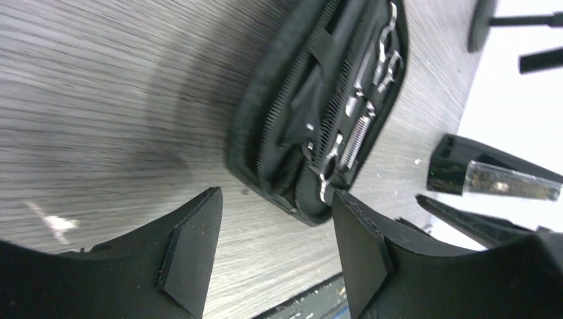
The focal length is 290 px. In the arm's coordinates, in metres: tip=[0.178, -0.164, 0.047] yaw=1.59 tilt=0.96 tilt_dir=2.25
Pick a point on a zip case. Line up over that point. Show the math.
Zip case: at (315, 106)
Spot straight below the gripper: (227, 175)
Gap right in the picture: about 0.070 m
Gap up in the picture: about 0.035 m
Picture right, in the arm's axes = (cos(yaw), sin(yaw)) = (cos(1.59), sin(1.59)) = (-0.019, 1.000)
Picture up, in the arm's axes = (-sin(yaw), cos(yaw)) = (-1.000, -0.019)
Move = gap right * picture right + gap up * picture up = 0.070 * (-0.019, 1.000) + 0.035 * (-1.000, -0.019) = (-0.036, 0.069) m
Goal = tip + move = (0.178, -0.164) + (-0.036, 0.069) = (0.142, -0.095) m
Length of the move = sqrt((-0.036)^2 + 0.069^2) = 0.078 m
Lined up to begin with (within 0.02 m)? 0.078 >= 0.02, so no
